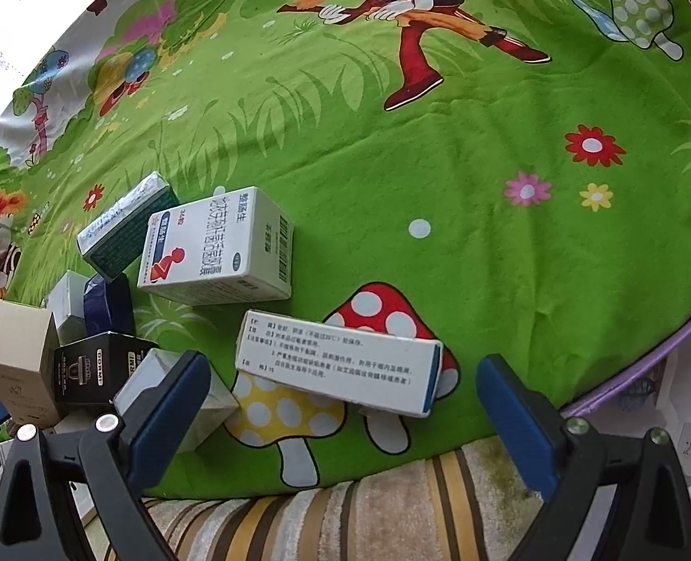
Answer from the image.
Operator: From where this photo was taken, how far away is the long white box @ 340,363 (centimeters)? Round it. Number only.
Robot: 11
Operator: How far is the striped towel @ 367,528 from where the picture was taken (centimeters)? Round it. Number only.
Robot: 9
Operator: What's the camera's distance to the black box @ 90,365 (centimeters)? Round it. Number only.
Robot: 14
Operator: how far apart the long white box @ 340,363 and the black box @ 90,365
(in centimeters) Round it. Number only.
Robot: 14
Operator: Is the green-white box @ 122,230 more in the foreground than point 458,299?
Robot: no
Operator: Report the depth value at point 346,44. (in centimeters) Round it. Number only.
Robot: 20
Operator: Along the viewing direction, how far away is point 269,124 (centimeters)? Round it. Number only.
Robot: 20
